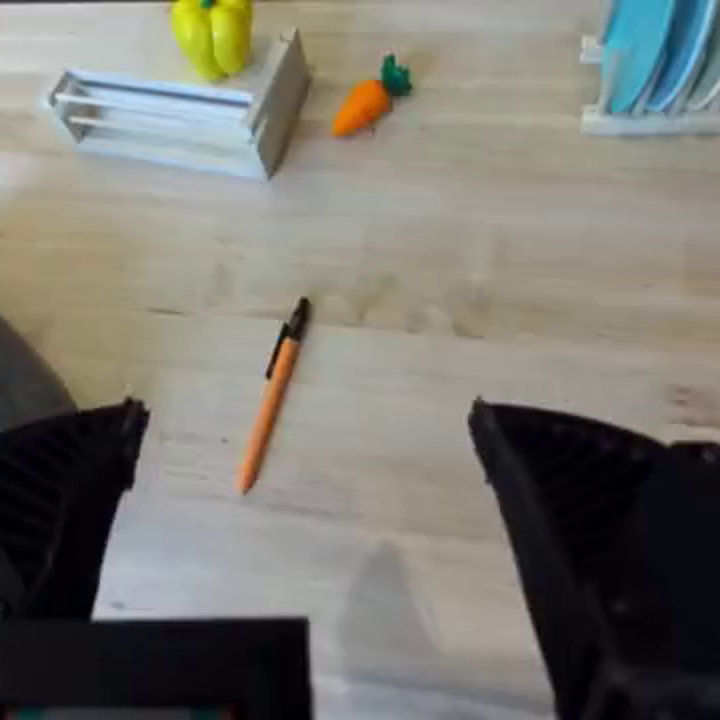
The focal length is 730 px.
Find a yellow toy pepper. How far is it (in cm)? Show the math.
Location: (201, 29)
Edges: (179, 41), (249, 41)
Size in pixels = 249 − 179 = 70 px
True size ≈ 5.1 cm
Distance from the camera = focal length × true size / size in pixels = 730 × 5.1 / 70 = 53.2 cm
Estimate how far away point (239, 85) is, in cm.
55.9
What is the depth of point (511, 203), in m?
0.544
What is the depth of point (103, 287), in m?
0.581
